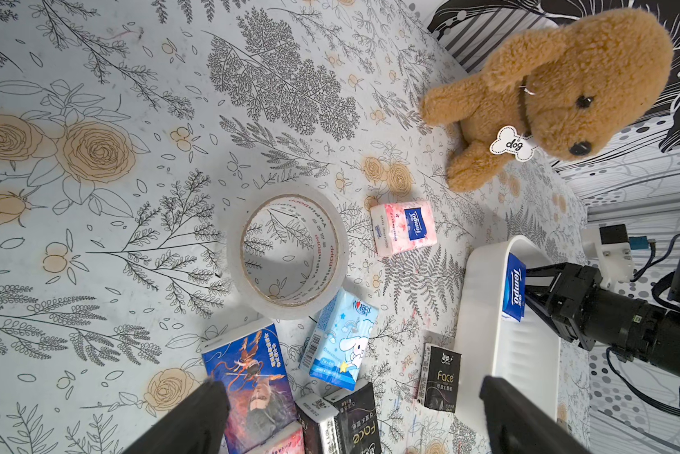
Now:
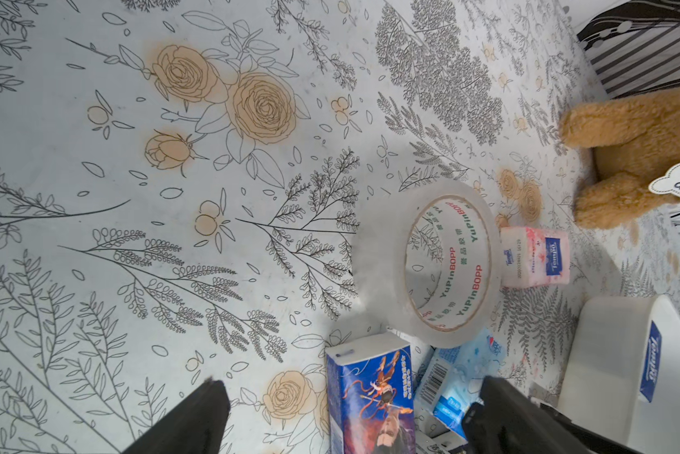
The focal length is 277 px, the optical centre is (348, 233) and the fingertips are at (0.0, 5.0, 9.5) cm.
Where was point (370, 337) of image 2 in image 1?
[246, 325]
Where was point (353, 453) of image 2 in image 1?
[229, 420]
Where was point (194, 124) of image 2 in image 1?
[24, 179]
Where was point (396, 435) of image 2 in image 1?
[269, 398]
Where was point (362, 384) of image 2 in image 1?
[226, 364]
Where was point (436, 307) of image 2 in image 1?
[307, 287]
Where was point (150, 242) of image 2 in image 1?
out of view
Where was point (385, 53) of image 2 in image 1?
[221, 80]
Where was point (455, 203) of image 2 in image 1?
[295, 199]
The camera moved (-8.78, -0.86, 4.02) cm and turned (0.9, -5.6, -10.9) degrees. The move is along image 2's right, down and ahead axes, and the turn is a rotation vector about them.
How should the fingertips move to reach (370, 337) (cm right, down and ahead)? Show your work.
In image 1: (246, 325)
Lens distortion: small
Corrected for the turn = (246, 325) rotated by (-0.9, 5.6, 10.9) degrees = (260, 309)
Disparity in x = 260 - 370 = -110 px
Pixels from centre = 260 - 348 = -88 px
Depth = (focal length * move right - pixels from centre * move ahead) / disparity = (277 * (-8.78) - (-88) * 4.02) / (-110) = (-2432.06 - (-353.76)) / (-110) = -2078.3 / (-110) = 18.9 cm
Right of the camera ~ 1.5 cm
Down from the camera ~ 6.6 cm
From the fingertips = (right, down, depth) - fingertips = (1.5, 6.6, 18.9) - (0.0, 5.0, 9.5) = (1.5, 1.6, 9.4) cm
If I closed now, would that point be between the fingertips? no
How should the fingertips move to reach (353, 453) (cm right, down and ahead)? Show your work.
In image 1: (229, 420)
Lens distortion: small
Corrected for the turn = (229, 420) rotated by (-0.9, 5.6, 10.9) degrees = (227, 396)
Disparity in x = 227 - 353 = -126 px
Pixels from centre = 227 - 348 = -121 px
Depth = (focal length * move right - pixels from centre * move ahead) / disparity = (277 * (-8.78) - (-121) * 4.02) / (-126) = (-2432.06 - (-486.42)) / (-126) = -1945.64 / (-126) = 15.4 cm
Right of the camera ~ 0.3 cm
Down from the camera ~ 11.4 cm
From the fingertips = (right, down, depth) - fingertips = (0.3, 11.4, 15.4) - (0.0, 5.0, 9.5) = (0.3, 6.4, 5.9) cm
If I closed now, would that point be between the fingertips? no
